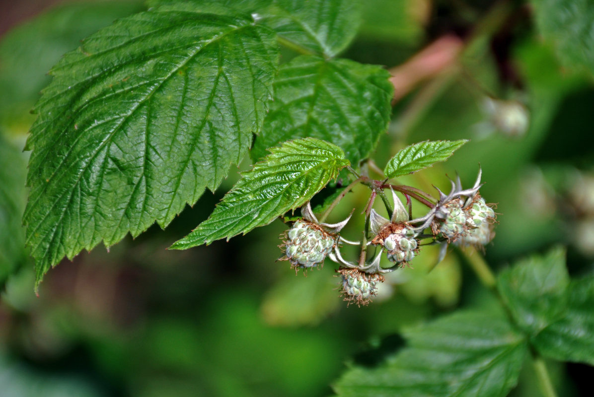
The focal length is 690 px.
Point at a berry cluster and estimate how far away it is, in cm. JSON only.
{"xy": [391, 235], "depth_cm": 13.6}
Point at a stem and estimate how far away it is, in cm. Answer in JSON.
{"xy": [340, 197], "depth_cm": 13.7}
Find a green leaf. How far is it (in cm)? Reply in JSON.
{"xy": [142, 124], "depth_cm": 14.9}
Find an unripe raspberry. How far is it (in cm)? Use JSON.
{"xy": [308, 244], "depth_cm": 13.7}
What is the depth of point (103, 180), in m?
0.147
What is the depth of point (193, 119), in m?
0.149
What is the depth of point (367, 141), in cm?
15.4
